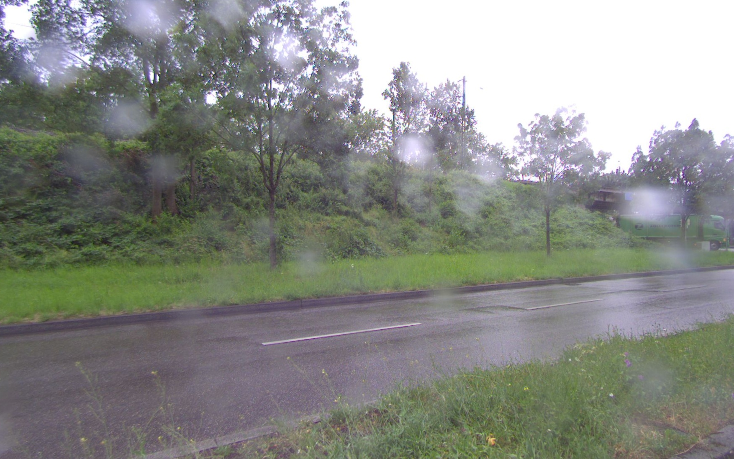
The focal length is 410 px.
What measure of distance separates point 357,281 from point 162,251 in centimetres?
800

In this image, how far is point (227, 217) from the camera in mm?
18125

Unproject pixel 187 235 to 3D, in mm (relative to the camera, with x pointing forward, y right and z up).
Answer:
(15273, -6714, -235)

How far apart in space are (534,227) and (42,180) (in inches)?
1079

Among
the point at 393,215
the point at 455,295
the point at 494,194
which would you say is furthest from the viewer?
the point at 494,194

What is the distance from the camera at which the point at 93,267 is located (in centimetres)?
1164

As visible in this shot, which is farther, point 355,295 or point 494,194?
point 494,194

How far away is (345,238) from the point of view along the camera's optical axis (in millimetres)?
17728

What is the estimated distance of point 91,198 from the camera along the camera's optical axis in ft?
55.2

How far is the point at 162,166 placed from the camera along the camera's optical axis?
64.3 feet

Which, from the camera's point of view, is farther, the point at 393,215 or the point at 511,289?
the point at 393,215

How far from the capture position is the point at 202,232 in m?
16.0

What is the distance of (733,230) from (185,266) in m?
86.3

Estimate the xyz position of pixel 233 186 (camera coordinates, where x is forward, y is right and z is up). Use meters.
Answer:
(19.80, -6.46, 2.01)

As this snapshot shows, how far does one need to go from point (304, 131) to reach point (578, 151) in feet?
44.4

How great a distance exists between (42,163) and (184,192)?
5.46 meters

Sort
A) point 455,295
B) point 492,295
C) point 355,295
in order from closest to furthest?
1. point 355,295
2. point 455,295
3. point 492,295

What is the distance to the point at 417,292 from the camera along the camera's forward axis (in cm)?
1145

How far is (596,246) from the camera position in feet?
86.9

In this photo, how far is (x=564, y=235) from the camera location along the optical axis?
1053 inches

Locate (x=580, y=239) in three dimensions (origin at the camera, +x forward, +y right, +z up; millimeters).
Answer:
(27160, 13923, -611)

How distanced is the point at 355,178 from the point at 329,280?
1561 cm

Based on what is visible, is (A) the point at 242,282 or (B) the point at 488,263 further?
(B) the point at 488,263
